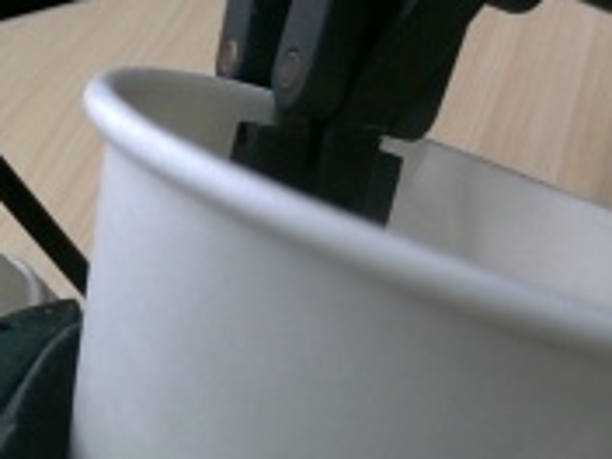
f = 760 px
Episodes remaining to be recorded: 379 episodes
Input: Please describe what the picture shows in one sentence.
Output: The picture shows a close view of a white, round-rimmed container with black mechanical gripper parts extending into it, set against a light wood-grain surface.
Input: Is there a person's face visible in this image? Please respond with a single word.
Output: No
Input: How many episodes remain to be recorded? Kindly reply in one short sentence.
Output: There are 379 episodes remaining to be recorded.
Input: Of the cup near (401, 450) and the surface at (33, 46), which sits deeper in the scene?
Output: the surface at (33, 46)
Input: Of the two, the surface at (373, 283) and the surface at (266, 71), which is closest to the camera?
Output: the surface at (373, 283)
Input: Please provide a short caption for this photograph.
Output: Black gripper reaching into white container
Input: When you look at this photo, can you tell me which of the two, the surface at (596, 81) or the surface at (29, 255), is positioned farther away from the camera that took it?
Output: the surface at (29, 255)
